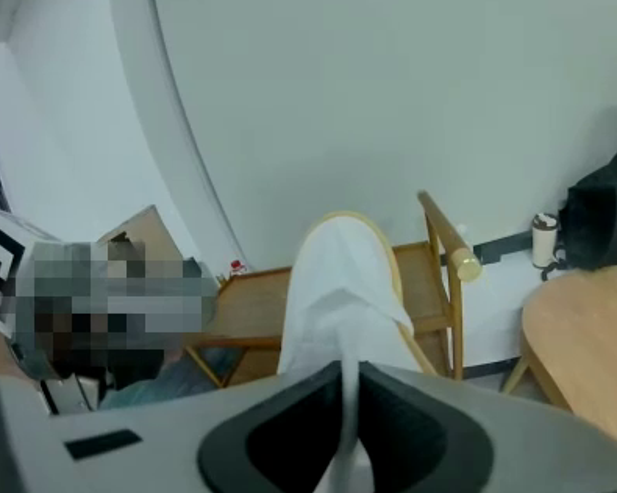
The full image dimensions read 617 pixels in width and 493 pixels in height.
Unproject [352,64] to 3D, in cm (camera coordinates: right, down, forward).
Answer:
(10.7, -52.3, 56.4)

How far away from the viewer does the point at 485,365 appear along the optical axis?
69.2cm

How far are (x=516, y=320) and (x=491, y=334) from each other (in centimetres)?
11.1

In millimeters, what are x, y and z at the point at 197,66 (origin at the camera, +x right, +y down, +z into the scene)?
(-400, -606, 668)

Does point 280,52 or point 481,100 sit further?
point 280,52

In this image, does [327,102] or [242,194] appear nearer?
[327,102]

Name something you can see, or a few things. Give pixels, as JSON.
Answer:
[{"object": "white fabric", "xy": [339, 286]}]

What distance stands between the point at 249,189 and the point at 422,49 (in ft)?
2.310

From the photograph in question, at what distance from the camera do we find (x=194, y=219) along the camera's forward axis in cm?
77.4

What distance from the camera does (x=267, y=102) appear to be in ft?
2.203

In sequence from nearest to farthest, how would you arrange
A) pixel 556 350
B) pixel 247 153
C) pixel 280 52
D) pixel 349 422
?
pixel 349 422 → pixel 556 350 → pixel 280 52 → pixel 247 153

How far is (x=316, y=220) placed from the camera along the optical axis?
31.66 inches

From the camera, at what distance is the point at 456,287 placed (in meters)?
0.311

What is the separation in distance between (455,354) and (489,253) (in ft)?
1.836

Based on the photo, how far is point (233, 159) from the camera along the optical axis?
78.2 cm

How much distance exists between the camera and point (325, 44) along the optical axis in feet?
1.819

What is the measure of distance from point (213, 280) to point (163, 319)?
0.691m

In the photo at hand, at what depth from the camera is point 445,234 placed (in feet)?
0.985
